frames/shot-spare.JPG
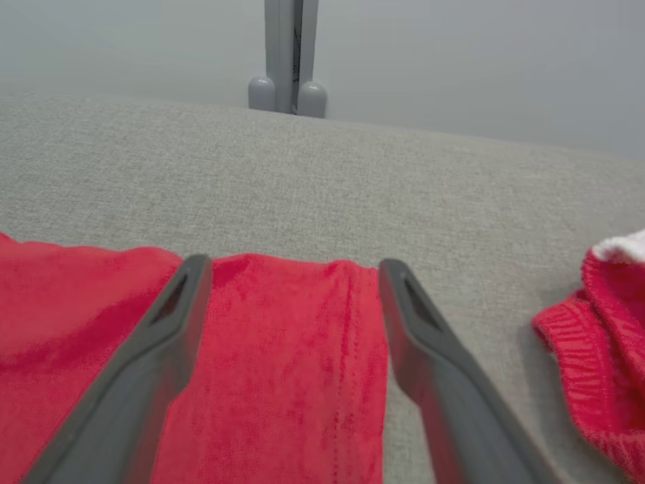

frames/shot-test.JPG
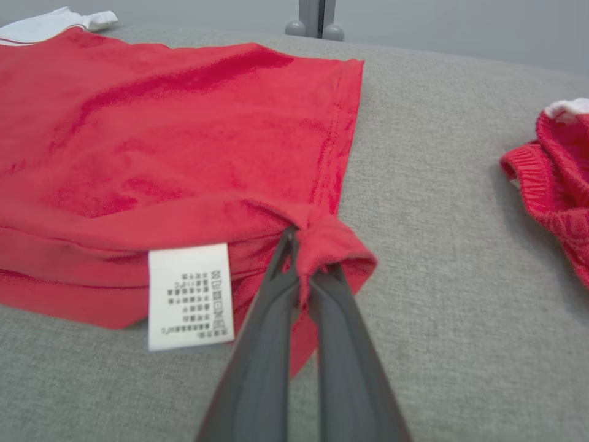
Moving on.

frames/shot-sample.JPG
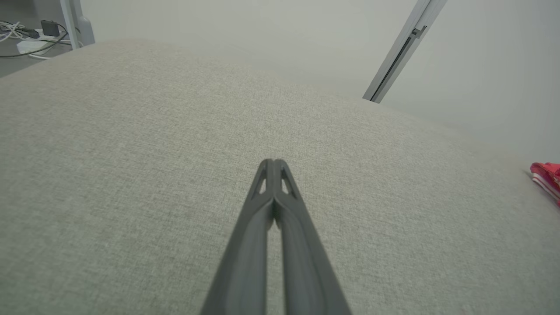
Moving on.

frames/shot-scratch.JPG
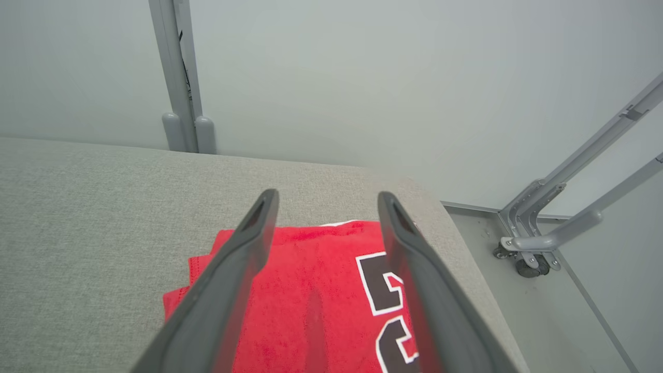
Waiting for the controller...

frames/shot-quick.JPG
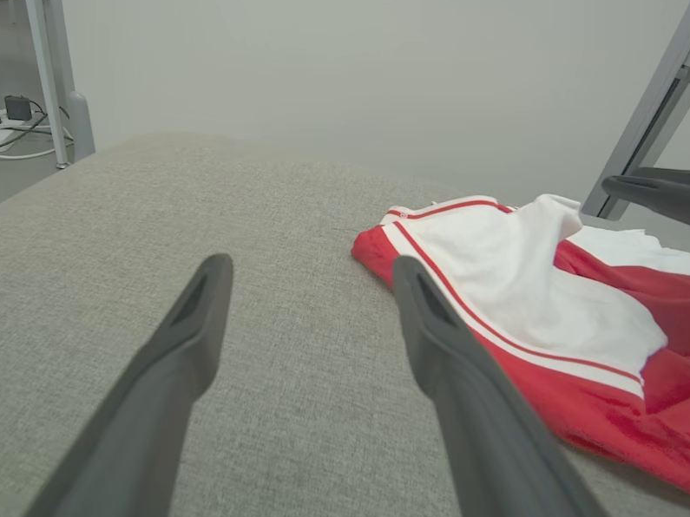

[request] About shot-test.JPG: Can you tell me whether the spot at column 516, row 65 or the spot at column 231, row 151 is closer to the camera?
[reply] The spot at column 231, row 151
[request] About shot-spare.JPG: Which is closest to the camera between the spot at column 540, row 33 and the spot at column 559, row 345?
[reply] The spot at column 559, row 345
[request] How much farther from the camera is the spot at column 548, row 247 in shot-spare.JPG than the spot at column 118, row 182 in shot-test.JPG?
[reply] 5.9 cm
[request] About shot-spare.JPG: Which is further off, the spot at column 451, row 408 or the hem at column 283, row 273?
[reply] The hem at column 283, row 273
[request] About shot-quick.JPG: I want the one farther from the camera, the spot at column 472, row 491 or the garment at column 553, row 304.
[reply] The garment at column 553, row 304
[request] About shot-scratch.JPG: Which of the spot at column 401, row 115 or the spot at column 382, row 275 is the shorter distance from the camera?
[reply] The spot at column 382, row 275
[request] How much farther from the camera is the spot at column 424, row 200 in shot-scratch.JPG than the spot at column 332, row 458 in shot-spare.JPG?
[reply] 24.6 cm
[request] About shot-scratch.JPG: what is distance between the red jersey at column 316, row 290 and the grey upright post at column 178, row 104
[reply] Approx. 55.4 cm
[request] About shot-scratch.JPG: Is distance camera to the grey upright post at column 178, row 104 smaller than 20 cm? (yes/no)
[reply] No
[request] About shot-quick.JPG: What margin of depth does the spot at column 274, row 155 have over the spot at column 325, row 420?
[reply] Approx. 25.2 cm
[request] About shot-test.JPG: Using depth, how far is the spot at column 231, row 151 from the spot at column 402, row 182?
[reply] Approx. 10.7 cm
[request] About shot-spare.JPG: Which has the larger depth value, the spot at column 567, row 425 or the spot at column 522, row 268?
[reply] The spot at column 522, row 268
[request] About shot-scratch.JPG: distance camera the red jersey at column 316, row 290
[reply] Approx. 18.4 cm
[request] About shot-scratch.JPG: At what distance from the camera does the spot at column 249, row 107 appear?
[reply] Approx. 57.3 cm
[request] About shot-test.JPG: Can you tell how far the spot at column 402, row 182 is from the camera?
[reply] Approx. 18.1 cm
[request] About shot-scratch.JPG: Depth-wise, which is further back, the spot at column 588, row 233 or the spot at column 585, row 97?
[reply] The spot at column 588, row 233
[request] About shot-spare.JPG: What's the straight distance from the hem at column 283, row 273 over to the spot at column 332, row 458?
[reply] Approx. 7.5 cm
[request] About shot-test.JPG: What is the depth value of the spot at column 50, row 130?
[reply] Approx. 19.9 cm
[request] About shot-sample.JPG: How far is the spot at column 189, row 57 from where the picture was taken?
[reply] Approx. 36.1 cm
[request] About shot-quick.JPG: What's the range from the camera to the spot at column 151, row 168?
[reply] Approx. 38.0 cm
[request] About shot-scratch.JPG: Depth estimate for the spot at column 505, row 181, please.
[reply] Approx. 79.1 cm
